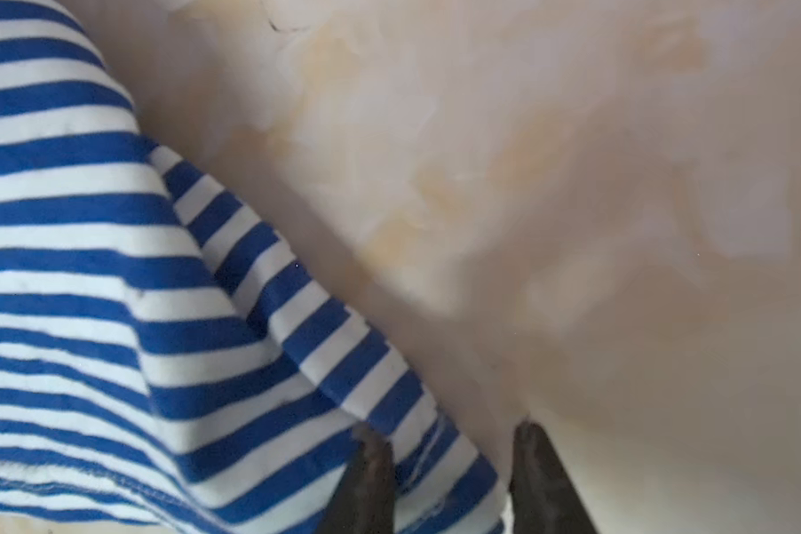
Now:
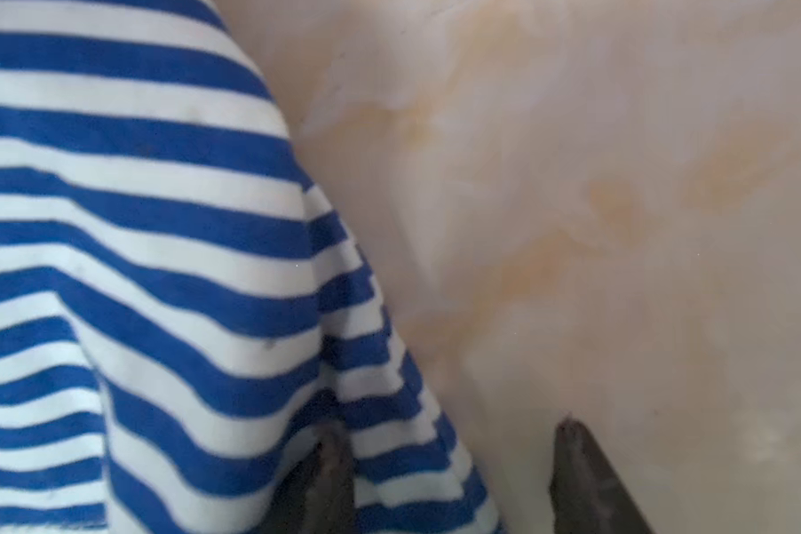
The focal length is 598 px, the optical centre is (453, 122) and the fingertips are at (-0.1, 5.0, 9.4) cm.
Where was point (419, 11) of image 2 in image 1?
[271, 47]
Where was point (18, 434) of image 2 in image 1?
[36, 395]
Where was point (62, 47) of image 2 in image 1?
out of view
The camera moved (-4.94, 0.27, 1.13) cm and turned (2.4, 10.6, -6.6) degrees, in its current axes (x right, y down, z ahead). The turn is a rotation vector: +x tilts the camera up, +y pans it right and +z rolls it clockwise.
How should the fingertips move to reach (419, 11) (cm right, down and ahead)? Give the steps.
In image 1: (271, 47)
Lens distortion: small
Without the rotation = (271, 47) rotated by (-2.4, -10.6, 6.6) degrees = (152, 39)
Shift in x = 152 - 419 = -267 px
Pixels from centre = 152 - 453 = -301 px
Depth = (focal length * move right - pixels from centre * move ahead) / shift = (598 * (-4.94) - (-301) * 1.13) / (-267) = (-2954.12 - (-340.13)) / (-267) = -2613.99 / (-267) = 9.8 cm
Right of the camera = (x - centre x) * depth / focal length = (419 - 453) * 9.8 / 598 = -0.6 cm
Down from the camera = (y - centre y) * depth / focal length = (11 - 122) * 9.8 / 598 = -1.8 cm
Offset = (right, down, depth) - fingertips = (-0.6, -1.8, 9.8) - (-0.1, 5.0, 9.4) = (-0.5, -6.8, 0.4) cm
If I closed now, would that point be between the fingertips? no
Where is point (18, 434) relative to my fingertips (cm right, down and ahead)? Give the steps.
In image 1: (36, 395)
Lens distortion: small
Without the rotation = (36, 395) rotated by (-2.4, -10.6, 6.6) degrees = (-206, 411)
Shift in x = -206 - 18 = -224 px
Pixels from centre = -206 - 453 = -659 px
Depth = (focal length * move right - pixels from centre * move ahead) / shift = (598 * (-4.94) - (-659) * 1.13) / (-224) = (-2954.12 - (-744.67)) / (-224) = -2209.45 / (-224) = 9.9 cm
Right of the camera ≈ -7.2 cm
Down from the camera ≈ 4.8 cm
Offset = (right, down, depth) - fingertips = (-7.2, 4.8, 9.9) - (-0.1, 5.0, 9.4) = (-7.1, -0.2, 0.5) cm
If I closed now, would that point be between the fingertips? no
